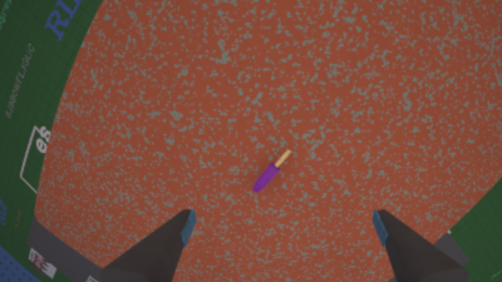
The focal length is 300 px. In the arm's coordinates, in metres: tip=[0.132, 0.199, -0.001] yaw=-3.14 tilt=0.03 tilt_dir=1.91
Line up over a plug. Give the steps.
Plug: at (270, 173)
Spot straight below the gripper: (283, 157)
Offset right in the picture ≈ -0.010 m
Offset up in the picture ≈ -0.012 m
Picture right, in the arm's axes = (cos(yaw), sin(yaw)) = (cos(-3.14), sin(-3.14)) = (-1.000, -0.002)
Picture up, in the arm's axes = (-sin(yaw), cos(yaw)) = (0.002, -1.000)
Move = offset right * picture right + offset up * picture up = -0.010 * (-1.000, -0.002) + (-0.012) * (0.002, -1.000) = (0.010, 0.012) m
Goal = tip + move = (0.132, 0.199) + (0.010, 0.012) = (0.142, 0.211) m
Length of the move = sqrt(0.010^2 + 0.012^2) = 0.016 m
Lined up before the move (within 0.02 m)? 0.016 < 0.02, so yes
